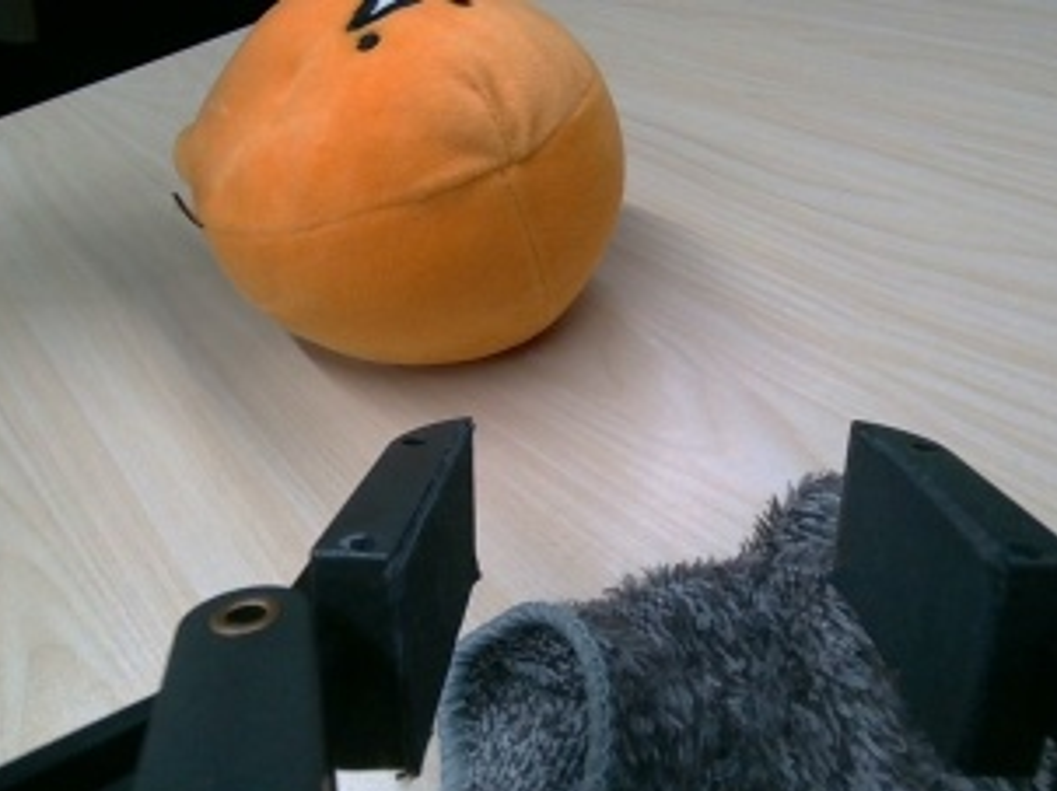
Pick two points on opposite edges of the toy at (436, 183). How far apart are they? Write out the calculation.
Actual span ~ 12.5 cm
Edge pixels: (187, 183), (621, 183)
Span in the image = 621 - 187 = 434 px
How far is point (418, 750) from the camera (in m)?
0.08
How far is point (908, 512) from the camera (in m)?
0.09
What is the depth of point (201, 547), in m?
0.21
